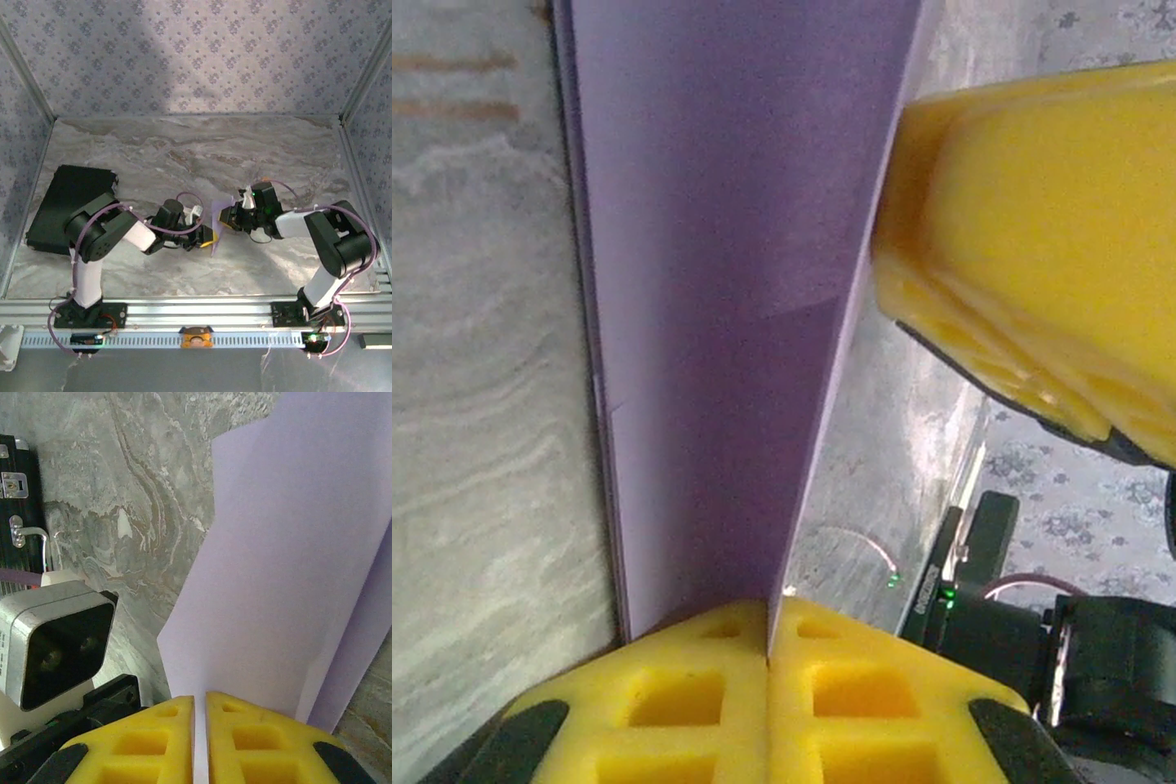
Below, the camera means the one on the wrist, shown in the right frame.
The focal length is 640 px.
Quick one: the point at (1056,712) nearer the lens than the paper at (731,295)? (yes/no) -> no
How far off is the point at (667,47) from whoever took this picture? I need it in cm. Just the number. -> 5.7
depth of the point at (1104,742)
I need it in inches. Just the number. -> 12.4
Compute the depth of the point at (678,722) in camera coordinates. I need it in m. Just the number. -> 0.071
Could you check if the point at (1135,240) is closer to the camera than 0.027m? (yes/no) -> no
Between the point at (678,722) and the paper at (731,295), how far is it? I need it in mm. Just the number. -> 48
